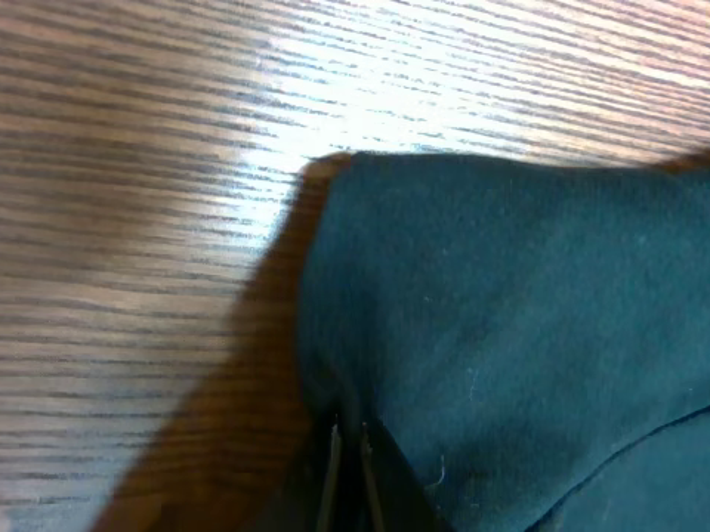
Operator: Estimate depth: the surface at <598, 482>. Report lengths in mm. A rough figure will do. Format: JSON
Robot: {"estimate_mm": 164}
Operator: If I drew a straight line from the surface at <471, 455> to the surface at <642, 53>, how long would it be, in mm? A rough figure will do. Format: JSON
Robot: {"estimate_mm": 126}
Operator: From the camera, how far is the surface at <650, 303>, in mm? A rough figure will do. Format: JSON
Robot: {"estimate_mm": 147}
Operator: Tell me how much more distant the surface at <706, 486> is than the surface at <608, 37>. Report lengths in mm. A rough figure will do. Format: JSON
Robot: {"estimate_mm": 45}
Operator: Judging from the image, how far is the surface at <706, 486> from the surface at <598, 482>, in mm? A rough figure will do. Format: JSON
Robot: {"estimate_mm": 49}
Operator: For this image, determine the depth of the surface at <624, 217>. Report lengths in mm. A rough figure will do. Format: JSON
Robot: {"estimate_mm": 136}
